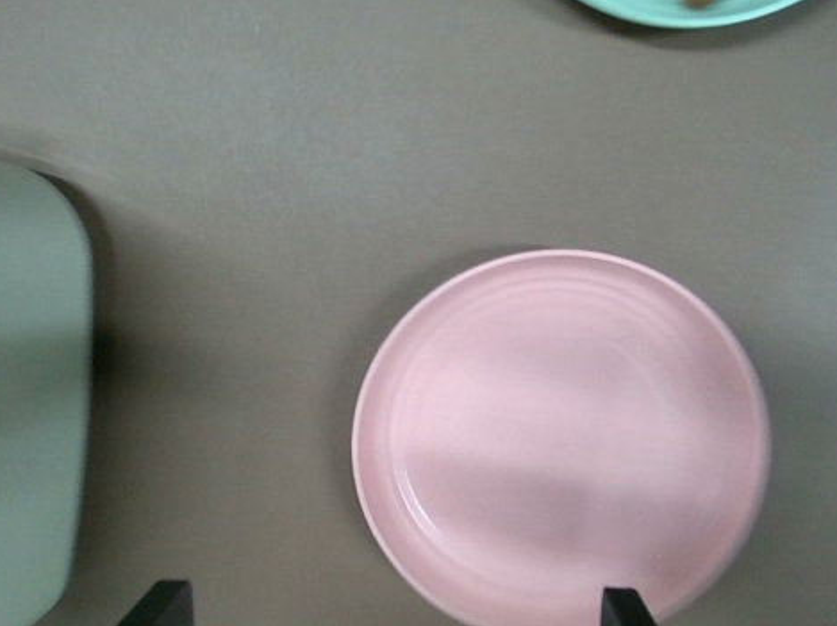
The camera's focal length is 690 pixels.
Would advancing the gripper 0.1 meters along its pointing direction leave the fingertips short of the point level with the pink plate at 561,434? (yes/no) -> Yes
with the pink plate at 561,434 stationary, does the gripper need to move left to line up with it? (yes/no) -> No
